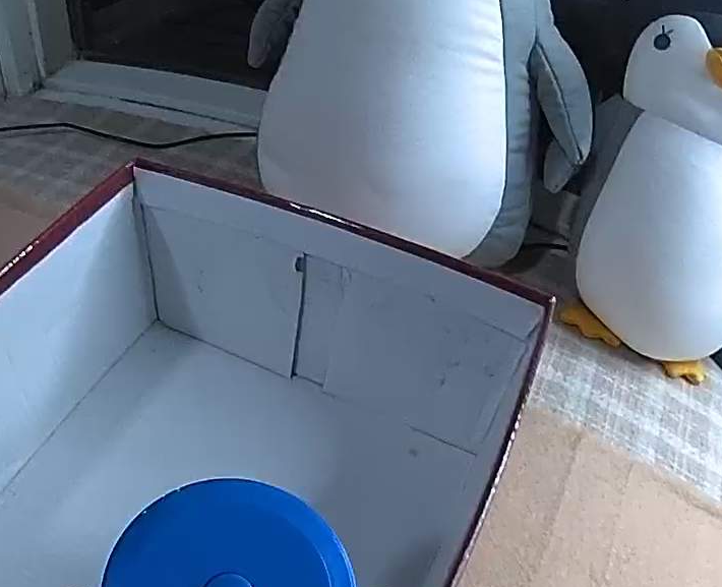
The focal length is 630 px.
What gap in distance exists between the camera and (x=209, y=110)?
0.524 metres

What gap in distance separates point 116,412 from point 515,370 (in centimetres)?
18.6

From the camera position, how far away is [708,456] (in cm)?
33.0

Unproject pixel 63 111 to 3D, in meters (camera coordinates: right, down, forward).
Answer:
(-0.267, -0.186, 0.534)

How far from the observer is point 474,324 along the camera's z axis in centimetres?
25.3

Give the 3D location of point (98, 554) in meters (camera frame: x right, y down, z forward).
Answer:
(-0.108, 0.107, 0.228)

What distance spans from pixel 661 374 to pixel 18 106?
1.974 feet

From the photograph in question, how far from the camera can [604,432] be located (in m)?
0.329

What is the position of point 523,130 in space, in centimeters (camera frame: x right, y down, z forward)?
(9.6, -9.7, 35.2)

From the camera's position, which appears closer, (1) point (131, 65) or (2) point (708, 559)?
(2) point (708, 559)

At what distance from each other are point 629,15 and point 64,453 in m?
0.439

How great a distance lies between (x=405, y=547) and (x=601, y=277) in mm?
203

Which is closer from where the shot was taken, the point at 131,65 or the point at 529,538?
the point at 529,538

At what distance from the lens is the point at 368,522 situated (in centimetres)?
26.1

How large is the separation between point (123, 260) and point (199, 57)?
1.097 feet

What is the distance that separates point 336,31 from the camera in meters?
0.333

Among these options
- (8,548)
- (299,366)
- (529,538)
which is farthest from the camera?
(299,366)

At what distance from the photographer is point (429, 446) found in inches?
11.74

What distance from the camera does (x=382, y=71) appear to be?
32.6 cm

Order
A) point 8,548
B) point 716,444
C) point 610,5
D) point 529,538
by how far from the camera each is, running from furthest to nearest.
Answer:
1. point 610,5
2. point 716,444
3. point 529,538
4. point 8,548

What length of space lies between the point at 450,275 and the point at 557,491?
0.129 meters

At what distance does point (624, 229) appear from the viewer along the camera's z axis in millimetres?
338

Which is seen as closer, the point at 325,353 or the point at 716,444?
the point at 325,353
